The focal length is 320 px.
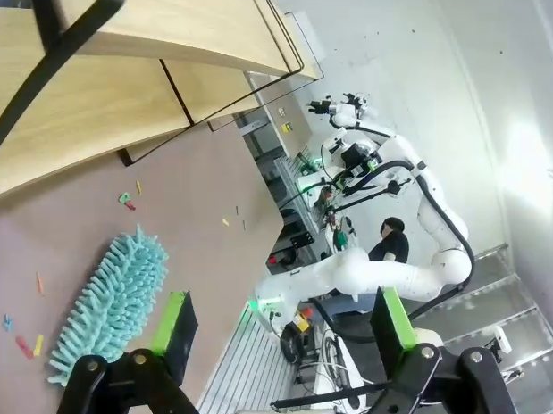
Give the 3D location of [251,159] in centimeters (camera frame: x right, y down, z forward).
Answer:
(-8.8, -16.9, 113.3)

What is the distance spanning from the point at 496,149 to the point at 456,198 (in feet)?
2.512

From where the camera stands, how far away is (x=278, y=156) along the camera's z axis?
7.108ft

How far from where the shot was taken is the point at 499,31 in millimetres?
1922

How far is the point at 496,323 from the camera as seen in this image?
270.7 cm

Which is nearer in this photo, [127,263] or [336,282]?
[127,263]

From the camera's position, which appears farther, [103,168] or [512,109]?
[512,109]

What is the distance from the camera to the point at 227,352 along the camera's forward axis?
84.0cm

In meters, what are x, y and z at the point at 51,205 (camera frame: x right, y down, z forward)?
(-0.319, -0.003, 0.382)

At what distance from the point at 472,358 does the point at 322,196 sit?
2.397m

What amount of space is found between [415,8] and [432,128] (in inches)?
52.98

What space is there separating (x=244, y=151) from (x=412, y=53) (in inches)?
109.85

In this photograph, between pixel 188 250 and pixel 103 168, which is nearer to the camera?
pixel 103 168

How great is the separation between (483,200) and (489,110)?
3.713ft

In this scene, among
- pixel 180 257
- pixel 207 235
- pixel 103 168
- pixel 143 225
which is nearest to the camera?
pixel 103 168

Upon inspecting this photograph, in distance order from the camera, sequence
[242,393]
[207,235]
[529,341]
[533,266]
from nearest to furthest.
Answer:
[207,235] → [242,393] → [529,341] → [533,266]

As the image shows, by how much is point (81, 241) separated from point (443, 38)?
3629 millimetres

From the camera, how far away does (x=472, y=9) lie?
2153mm

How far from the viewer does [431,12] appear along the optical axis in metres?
2.702

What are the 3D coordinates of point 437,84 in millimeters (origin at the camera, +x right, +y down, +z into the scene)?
(1711, -1316, 2996)

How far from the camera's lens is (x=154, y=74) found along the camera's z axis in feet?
1.468

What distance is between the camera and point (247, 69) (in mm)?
280

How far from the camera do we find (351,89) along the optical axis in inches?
128.30
